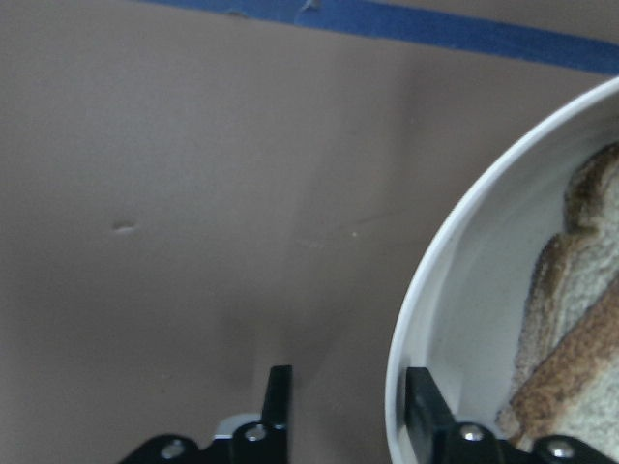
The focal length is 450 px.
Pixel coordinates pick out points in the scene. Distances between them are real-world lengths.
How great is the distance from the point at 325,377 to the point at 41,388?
0.10 meters

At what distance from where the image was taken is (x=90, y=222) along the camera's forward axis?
0.14 m

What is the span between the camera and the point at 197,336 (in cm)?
15.7

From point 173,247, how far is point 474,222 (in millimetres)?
99

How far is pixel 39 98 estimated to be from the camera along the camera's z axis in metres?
0.13

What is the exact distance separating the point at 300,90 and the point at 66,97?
0.07m

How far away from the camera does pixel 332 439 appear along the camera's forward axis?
17.3 centimetres

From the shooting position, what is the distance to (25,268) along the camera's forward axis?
0.479 ft

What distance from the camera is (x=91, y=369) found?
0.16 metres

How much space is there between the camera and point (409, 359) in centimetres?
15.3

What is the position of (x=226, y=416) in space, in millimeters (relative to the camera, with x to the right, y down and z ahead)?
(-32, 68, 166)

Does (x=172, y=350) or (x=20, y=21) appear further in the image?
(x=172, y=350)

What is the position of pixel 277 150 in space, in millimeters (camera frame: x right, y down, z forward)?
(-11, -27, 144)

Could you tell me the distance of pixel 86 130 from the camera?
0.450 ft

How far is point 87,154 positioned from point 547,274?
0.15 metres

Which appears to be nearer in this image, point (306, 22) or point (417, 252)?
point (306, 22)

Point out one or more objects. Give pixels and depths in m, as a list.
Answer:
- bread (580, 290): 0.143 m
